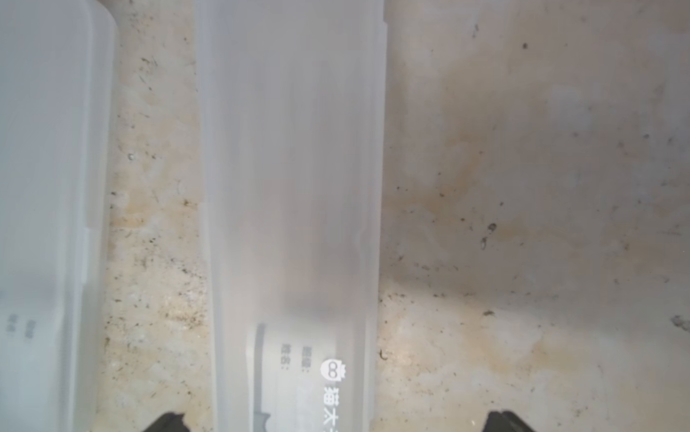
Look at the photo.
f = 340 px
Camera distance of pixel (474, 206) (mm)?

144

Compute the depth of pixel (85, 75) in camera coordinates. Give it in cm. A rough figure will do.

15

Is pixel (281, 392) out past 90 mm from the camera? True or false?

true

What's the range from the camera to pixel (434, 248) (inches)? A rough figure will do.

6

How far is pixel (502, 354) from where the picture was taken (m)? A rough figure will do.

0.15

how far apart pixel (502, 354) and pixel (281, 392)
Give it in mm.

101

